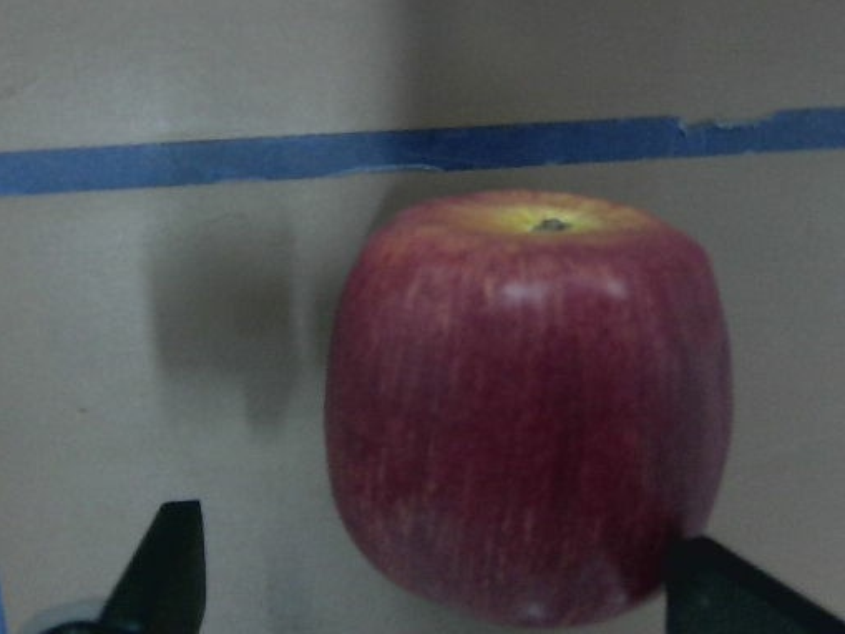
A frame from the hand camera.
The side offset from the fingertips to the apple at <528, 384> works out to 1.3 centimeters right.
